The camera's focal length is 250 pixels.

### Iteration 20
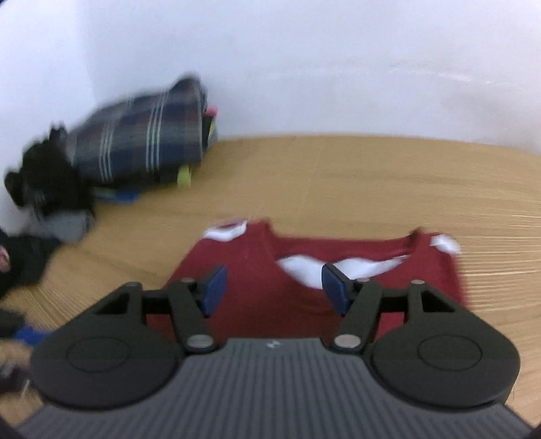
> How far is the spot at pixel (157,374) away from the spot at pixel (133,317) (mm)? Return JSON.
{"answer_mm": 29}
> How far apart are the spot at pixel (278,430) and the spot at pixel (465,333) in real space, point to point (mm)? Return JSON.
{"answer_mm": 59}
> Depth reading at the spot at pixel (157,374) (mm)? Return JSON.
{"answer_mm": 47}

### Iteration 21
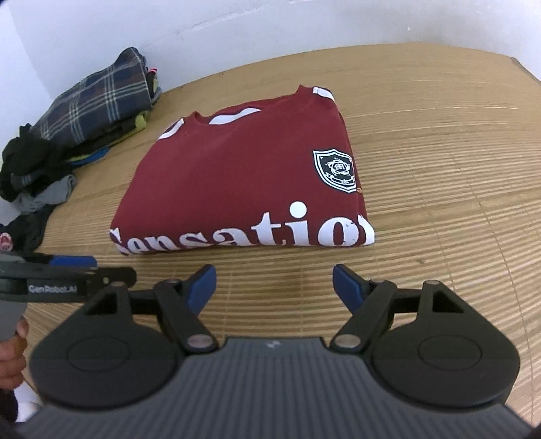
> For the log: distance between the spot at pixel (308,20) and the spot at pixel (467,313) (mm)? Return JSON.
{"answer_mm": 699}
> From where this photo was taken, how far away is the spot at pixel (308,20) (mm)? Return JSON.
{"answer_mm": 465}
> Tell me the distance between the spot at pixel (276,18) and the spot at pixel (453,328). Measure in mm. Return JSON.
{"answer_mm": 712}
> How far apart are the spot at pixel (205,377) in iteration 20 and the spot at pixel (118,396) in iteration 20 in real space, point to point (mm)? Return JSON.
{"answer_mm": 22}
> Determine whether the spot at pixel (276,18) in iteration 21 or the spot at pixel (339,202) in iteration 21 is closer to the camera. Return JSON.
{"answer": "spot at pixel (339,202) in iteration 21"}
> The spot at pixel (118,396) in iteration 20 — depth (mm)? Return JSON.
{"answer_mm": 39}
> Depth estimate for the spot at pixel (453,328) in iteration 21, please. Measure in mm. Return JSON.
{"answer_mm": 58}
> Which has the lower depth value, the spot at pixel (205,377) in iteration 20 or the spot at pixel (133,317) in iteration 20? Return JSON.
{"answer": "spot at pixel (205,377) in iteration 20"}
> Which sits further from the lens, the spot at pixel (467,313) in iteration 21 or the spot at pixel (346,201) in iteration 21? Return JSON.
{"answer": "spot at pixel (346,201) in iteration 21"}
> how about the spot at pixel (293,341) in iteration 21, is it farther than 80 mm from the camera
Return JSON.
{"answer": false}
